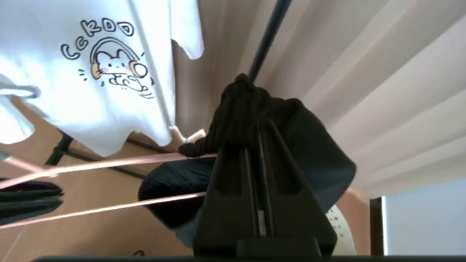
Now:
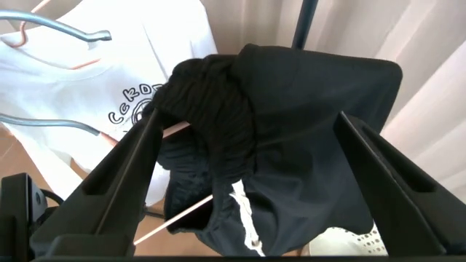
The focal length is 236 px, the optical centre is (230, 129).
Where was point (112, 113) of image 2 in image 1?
[66, 45]
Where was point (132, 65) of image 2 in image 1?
out of view
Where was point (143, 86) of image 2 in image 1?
[106, 21]
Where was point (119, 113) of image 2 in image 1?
[74, 48]
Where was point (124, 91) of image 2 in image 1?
[83, 22]
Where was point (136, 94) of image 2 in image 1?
[97, 29]
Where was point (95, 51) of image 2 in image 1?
out of view
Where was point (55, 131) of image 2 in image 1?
out of view
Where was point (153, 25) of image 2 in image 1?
out of view
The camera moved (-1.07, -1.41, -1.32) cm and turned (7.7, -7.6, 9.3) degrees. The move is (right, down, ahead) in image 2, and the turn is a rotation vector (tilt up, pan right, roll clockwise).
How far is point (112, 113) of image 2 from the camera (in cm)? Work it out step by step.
Same point in image 1: (66, 45)
Lens distortion: small
Corrected for the turn = (66, 45) rotated by (-7.7, 7.6, -9.3) degrees = (105, 106)
Disparity in x = 105 - 112 = -7 px, too small to triangulate
Depth by eye ≈ 55.0 cm
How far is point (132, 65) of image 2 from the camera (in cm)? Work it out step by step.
Same point in image 1: out of view, so can't triangulate
Depth by eye ≈ 49.9 cm
